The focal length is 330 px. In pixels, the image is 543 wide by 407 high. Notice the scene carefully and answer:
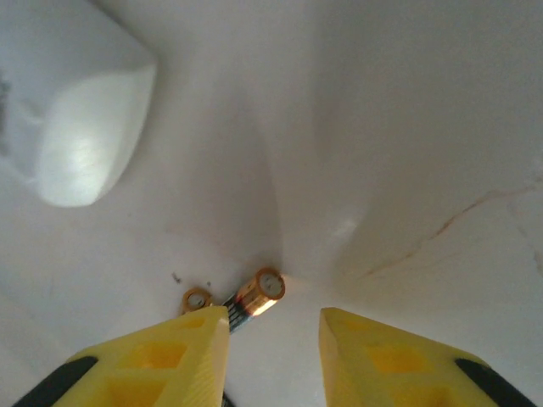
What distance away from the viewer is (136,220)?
0.110 meters

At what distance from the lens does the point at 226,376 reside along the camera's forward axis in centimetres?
15.1

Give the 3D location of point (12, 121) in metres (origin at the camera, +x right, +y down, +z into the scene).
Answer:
(-0.052, -0.017, 0.067)

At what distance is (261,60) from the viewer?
0.218 feet

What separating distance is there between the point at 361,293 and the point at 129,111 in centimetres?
7.5

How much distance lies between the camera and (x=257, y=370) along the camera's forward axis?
0.138m

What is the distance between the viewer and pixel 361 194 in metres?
0.075

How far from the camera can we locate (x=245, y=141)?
0.078 meters

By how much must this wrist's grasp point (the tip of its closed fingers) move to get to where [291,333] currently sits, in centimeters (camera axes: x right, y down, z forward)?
(0.6, 1.1, 2.1)

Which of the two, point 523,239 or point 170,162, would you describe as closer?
point 523,239

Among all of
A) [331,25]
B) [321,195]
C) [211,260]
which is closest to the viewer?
[331,25]

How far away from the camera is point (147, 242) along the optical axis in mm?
115

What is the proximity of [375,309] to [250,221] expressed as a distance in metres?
0.043

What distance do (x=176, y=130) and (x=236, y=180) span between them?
2.0 cm

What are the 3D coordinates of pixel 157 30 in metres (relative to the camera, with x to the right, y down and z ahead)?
(-0.024, -0.037, 0.070)

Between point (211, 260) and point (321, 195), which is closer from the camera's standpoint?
point (321, 195)

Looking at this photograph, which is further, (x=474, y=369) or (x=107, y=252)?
(x=107, y=252)

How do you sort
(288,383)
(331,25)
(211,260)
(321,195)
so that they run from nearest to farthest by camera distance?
(331,25)
(321,195)
(211,260)
(288,383)

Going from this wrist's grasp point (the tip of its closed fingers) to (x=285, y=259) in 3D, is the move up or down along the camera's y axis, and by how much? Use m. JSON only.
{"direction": "up", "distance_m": 0.018}

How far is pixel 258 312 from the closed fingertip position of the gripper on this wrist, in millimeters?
8

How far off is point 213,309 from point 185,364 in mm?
24

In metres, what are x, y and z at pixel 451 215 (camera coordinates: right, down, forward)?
(0.039, 0.003, 0.070)

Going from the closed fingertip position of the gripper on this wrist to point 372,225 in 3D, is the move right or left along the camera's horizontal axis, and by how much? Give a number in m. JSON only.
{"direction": "right", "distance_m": 0.023}

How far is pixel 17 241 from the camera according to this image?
0.492ft

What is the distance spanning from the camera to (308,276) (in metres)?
0.096

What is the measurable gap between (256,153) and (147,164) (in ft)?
0.114

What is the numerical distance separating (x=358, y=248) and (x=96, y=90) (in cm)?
6.8
